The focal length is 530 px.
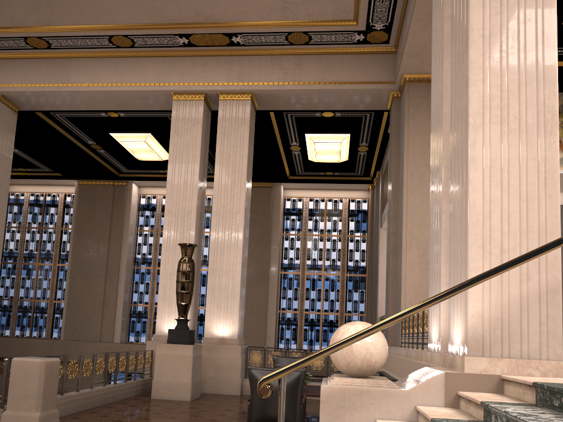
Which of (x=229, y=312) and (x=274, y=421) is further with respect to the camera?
(x=229, y=312)

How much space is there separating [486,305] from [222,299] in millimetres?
7329

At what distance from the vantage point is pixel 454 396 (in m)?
3.93

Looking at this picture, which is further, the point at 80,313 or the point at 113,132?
the point at 80,313

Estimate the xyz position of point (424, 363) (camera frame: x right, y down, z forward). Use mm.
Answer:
(1513, 1616, 5513)

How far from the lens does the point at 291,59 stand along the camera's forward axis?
11.7 m

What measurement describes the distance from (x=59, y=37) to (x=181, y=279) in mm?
6057

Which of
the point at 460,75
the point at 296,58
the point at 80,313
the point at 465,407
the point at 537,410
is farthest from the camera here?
the point at 80,313

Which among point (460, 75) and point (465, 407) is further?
point (460, 75)

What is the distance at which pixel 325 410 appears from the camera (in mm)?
3997

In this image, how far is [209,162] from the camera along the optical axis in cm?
1694

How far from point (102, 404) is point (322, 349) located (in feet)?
18.5

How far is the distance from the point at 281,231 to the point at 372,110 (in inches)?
278

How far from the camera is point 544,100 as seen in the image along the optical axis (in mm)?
4448

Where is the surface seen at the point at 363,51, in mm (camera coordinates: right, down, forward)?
(1712, -3297, 11566)

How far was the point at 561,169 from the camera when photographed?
10816 mm

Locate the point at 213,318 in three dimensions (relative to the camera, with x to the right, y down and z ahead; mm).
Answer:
(-1405, 2203, 10709)

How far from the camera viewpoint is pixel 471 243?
4.23 m

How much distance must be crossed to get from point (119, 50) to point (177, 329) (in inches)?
255

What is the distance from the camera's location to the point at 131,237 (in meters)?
18.7

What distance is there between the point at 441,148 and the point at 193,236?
670 cm

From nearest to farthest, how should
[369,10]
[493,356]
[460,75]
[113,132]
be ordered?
[493,356] < [460,75] < [369,10] < [113,132]

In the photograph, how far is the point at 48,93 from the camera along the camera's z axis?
12244mm
